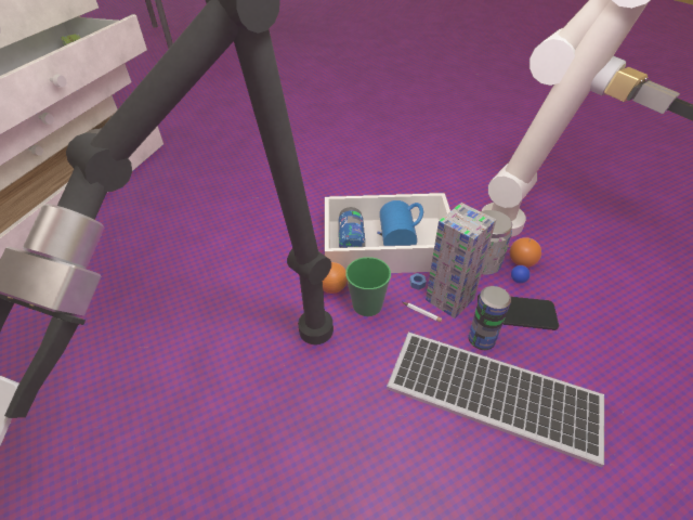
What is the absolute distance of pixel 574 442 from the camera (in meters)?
0.715

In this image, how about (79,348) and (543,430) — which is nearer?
(543,430)

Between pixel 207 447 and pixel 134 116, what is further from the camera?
pixel 207 447

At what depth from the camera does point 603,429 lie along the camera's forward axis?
731 millimetres

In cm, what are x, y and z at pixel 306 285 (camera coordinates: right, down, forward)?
(-6.9, 4.5, 77.5)

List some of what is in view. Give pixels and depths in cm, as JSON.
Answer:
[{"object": "cup", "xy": [367, 277], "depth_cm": 94.0}, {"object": "keyboard", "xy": [502, 397], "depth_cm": 77.1}, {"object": "jar", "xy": [351, 229], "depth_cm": 103.0}, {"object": "mug", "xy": [399, 223], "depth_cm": 100.9}]

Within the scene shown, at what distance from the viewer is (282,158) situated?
57.7cm

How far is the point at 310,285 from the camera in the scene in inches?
30.49

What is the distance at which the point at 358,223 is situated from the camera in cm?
105.2

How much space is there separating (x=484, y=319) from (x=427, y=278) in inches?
8.77

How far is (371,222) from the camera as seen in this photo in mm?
1145

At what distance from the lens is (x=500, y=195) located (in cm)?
103.4

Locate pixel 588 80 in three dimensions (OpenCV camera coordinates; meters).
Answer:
(0.442, -0.327, 0.808)

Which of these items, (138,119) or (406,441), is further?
(406,441)

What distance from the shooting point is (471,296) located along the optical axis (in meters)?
0.928

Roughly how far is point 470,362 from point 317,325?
0.969 ft

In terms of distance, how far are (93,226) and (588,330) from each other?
2.904ft

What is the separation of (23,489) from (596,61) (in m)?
1.184
